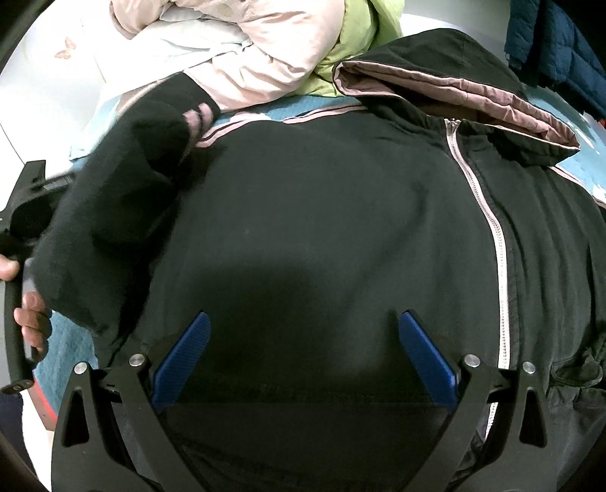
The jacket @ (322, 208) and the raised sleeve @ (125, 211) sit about 14.5 cm from each other.
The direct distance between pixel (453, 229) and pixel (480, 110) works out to 19.6 cm.
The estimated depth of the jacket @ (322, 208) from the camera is 17.2 cm.
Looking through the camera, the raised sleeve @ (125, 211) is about 12.9 cm away.
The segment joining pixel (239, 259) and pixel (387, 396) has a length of 12.6 cm.
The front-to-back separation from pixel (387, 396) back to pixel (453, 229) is 5.3 cm.
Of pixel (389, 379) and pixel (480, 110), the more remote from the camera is pixel (480, 110).
